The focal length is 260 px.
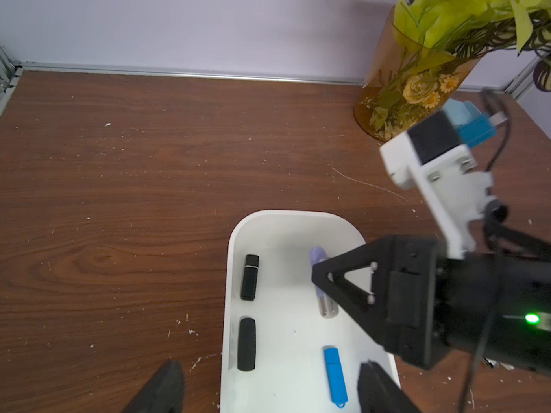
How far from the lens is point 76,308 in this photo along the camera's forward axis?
29.5 cm

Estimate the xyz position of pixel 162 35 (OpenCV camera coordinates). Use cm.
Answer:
(-21.3, -30.0, 49.9)

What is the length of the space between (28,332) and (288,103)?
50.8cm

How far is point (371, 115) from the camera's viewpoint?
518 mm

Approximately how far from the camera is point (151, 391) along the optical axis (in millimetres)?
74

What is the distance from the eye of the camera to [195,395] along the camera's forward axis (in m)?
0.270

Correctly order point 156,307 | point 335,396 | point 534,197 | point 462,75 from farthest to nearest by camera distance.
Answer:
point 534,197 > point 462,75 > point 156,307 > point 335,396

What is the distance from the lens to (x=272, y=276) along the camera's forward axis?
346 mm

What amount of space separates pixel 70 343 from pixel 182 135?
0.311 m

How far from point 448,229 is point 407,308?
2.02 inches

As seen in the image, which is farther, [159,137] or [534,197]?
[534,197]

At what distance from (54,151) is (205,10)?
337 mm

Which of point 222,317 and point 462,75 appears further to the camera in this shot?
point 462,75

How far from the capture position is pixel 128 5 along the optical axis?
1.492ft

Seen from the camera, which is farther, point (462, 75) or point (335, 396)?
point (462, 75)

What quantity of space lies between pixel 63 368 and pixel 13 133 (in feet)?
1.150

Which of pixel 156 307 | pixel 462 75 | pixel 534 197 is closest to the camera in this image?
pixel 156 307

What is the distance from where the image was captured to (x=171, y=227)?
1.186ft

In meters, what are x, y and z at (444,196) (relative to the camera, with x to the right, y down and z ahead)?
(0.103, -0.006, 0.164)

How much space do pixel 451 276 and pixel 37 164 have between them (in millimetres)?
512

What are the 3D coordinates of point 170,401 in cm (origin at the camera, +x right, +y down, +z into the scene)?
(-3.3, 5.6, 8.0)

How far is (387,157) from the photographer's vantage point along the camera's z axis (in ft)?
0.634

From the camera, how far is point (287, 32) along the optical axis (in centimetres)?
52.8
